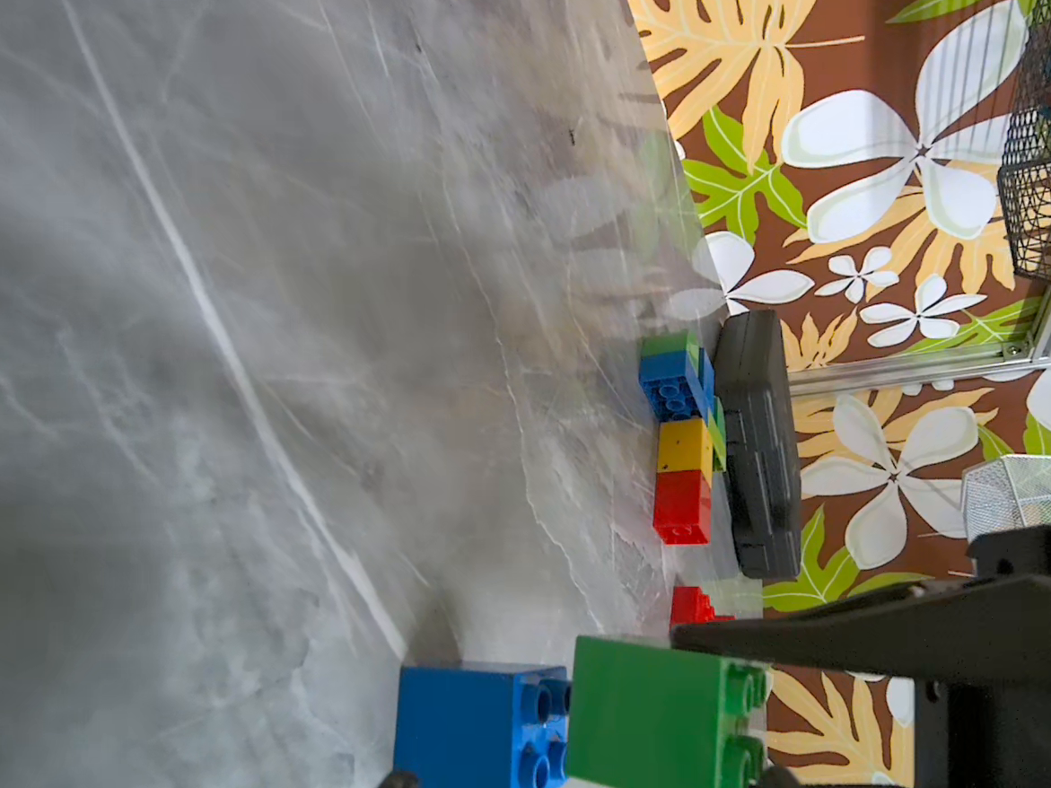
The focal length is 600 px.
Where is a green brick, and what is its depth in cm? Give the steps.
Location: (665, 706)
Edges: (571, 711), (762, 743)
Span in the image = √((762 − 571)² + (743 − 711)²) = 194 px
Physical span ≈ 4.6 cm
Depth = focal length × physical span / span in the image = 600 × 4.6 / 194 = 14.2 cm
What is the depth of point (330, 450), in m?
0.156
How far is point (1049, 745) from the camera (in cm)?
12.3
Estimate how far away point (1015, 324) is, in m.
0.816
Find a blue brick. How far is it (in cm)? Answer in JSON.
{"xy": [479, 740], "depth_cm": 15.9}
